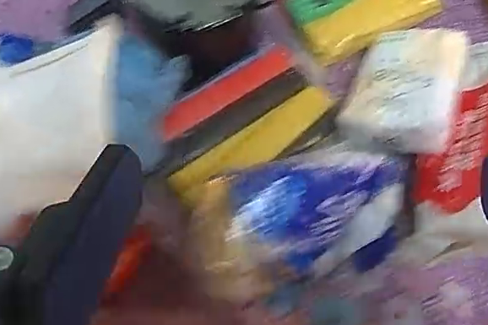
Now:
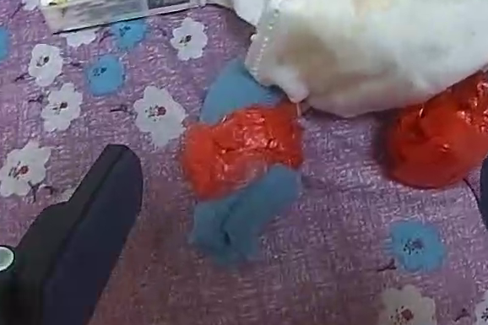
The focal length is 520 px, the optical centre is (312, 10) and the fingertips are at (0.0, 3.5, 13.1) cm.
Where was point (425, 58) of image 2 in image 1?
out of view
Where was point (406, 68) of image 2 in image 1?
out of view
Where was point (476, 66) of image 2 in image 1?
[13, 213]
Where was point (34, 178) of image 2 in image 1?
out of view
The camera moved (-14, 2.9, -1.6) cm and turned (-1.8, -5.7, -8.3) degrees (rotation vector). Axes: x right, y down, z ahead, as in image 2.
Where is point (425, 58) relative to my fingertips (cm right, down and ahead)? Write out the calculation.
In image 1: out of view, so can't triangulate
Depth by eye ≈ 16.1 cm
Right of the camera = (x - centre x) × depth / focal length = (425 - 312) × 16.1 / 520 = 3.5 cm
Down from the camera = (y - centre y) × depth / focal length = (58 - 10) × 16.1 / 520 = 1.5 cm
Offset = (right, down, depth) - fingertips = (3.5, 1.5, 16.1) - (0.0, 3.5, 13.1) = (3.5, -2.0, 3.0) cm
Between the fingers? no
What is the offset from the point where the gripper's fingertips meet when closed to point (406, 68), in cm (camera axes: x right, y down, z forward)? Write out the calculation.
In image 1: out of view, so can't triangulate
Depth by eye ≈ 16.2 cm
Right of the camera = (x - centre x) × depth / focal length = (406 - 312) × 16.2 / 520 = 2.9 cm
Down from the camera = (y - centre y) × depth / focal length = (68 - 10) × 16.2 / 520 = 1.8 cm
Offset = (right, down, depth) - fingertips = (2.9, 1.8, 16.2) - (0.0, 3.5, 13.1) = (2.9, -1.7, 3.1) cm
Between the fingers? no
